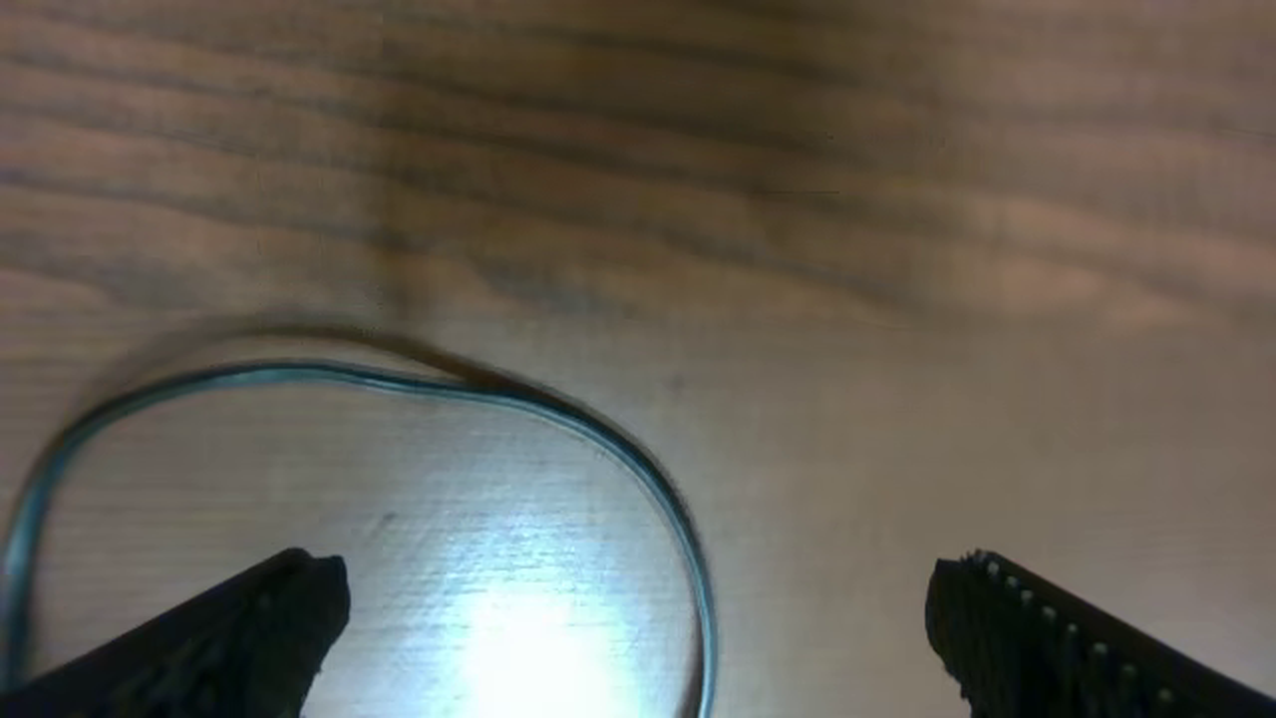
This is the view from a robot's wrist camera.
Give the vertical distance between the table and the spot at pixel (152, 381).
0.0 inches
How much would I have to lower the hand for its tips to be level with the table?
2.7 inches
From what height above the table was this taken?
6.2 inches
